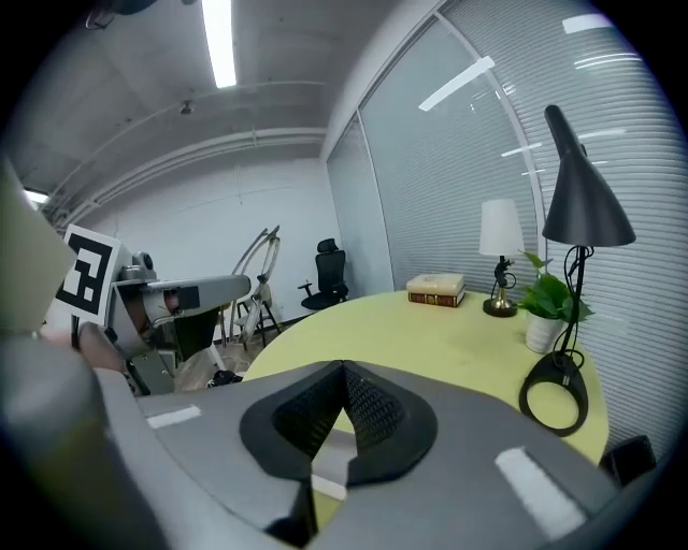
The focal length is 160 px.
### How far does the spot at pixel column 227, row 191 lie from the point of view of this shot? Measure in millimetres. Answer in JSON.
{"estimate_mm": 1933}

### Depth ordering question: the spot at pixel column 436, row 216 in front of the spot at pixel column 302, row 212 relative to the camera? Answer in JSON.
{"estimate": true}

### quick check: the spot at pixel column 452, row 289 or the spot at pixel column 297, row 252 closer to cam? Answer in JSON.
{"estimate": "spot at pixel column 452, row 289"}

